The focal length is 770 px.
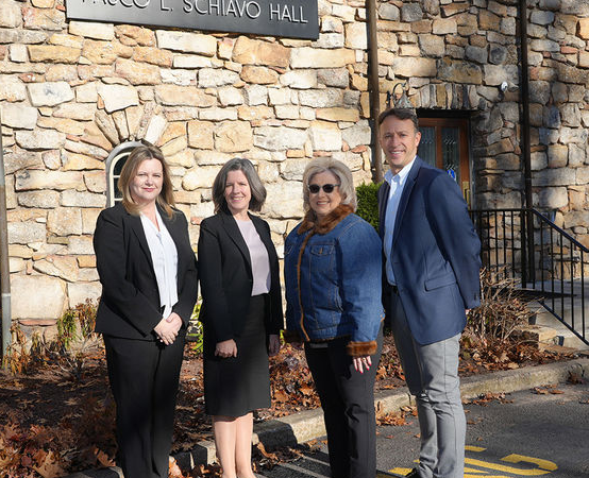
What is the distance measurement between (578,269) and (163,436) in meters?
8.65

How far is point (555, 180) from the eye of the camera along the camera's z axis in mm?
11073

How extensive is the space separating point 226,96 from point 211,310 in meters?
5.04

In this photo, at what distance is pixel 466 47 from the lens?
10.4m

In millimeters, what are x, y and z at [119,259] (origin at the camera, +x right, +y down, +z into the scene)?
(-886, 105, 3902)

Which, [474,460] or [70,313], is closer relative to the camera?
[474,460]

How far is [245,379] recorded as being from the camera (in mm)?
4109

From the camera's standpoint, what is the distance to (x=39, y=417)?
5432mm

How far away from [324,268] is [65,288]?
4593 mm

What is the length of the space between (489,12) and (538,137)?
187cm

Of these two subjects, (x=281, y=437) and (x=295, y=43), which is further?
(x=295, y=43)

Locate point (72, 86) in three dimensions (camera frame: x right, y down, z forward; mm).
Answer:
(-2249, -1548, 7800)

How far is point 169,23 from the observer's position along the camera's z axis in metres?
8.28

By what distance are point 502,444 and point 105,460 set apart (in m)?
2.55

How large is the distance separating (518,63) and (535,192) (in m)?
1.82

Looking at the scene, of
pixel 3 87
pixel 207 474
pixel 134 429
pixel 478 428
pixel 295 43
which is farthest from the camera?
pixel 295 43

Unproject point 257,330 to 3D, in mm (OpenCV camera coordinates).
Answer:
(-198, 497, 4173)

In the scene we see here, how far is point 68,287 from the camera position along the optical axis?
777 cm

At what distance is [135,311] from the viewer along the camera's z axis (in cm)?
385

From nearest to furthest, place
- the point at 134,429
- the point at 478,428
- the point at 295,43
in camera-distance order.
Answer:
the point at 134,429, the point at 478,428, the point at 295,43

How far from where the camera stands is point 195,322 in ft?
26.4

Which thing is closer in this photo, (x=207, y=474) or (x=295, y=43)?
(x=207, y=474)

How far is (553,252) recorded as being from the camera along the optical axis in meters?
10.8
